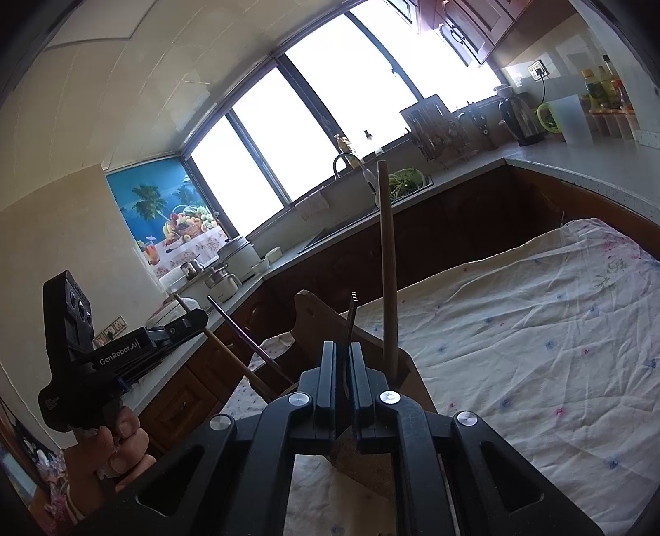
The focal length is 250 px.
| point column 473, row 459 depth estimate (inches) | 2 |
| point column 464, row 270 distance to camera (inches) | 15 |
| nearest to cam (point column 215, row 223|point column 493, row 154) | point column 493, row 154 |
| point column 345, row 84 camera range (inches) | 55 |
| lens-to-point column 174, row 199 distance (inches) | 72 |
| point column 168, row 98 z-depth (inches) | 45 |
